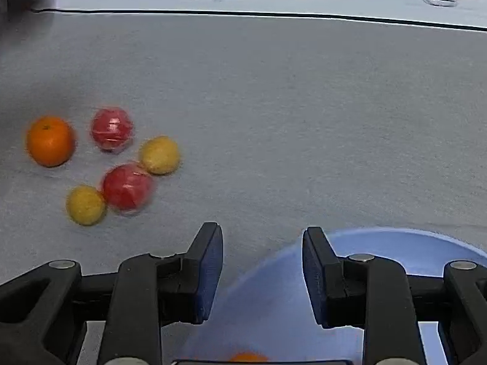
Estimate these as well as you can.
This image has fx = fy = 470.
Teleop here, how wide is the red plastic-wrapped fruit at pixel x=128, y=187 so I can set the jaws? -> about 3.2 cm
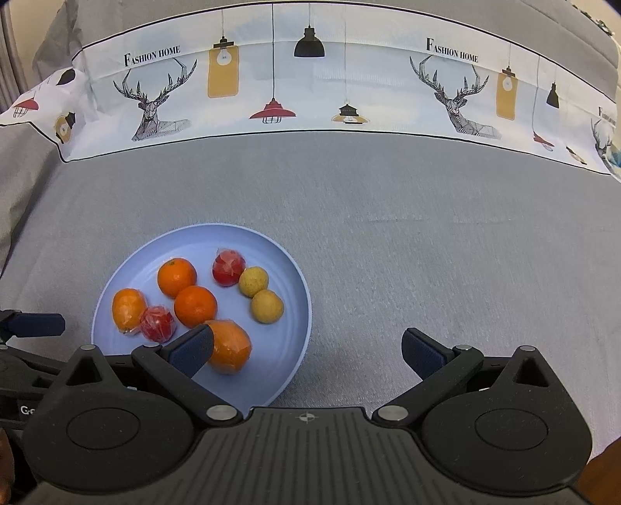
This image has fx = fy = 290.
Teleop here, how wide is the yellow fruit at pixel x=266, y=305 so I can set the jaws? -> about 2.7 cm
